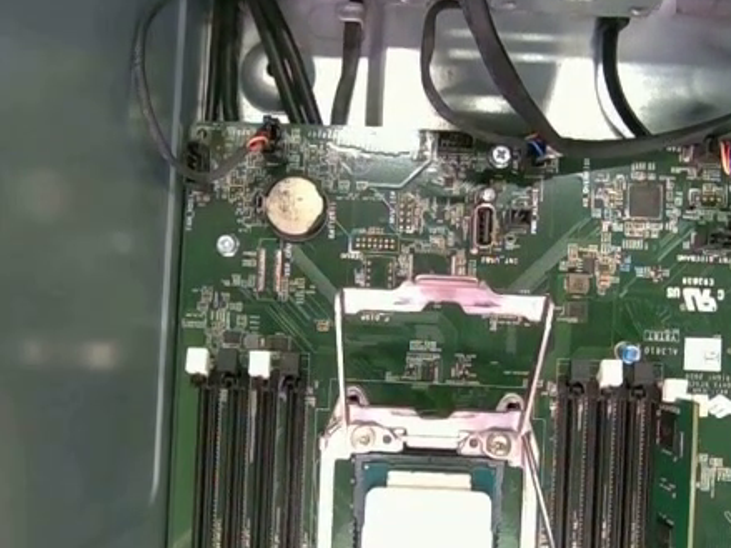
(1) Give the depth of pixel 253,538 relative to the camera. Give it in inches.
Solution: 8.8 inches from the camera.
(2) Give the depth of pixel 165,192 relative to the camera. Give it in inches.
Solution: 9.1 inches from the camera.
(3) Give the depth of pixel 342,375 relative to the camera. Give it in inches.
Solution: 8.6 inches from the camera.
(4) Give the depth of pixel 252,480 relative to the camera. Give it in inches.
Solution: 8.9 inches from the camera.
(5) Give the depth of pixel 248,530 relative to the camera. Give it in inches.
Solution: 8.8 inches from the camera.
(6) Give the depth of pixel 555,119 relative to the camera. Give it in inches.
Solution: 9.7 inches from the camera.
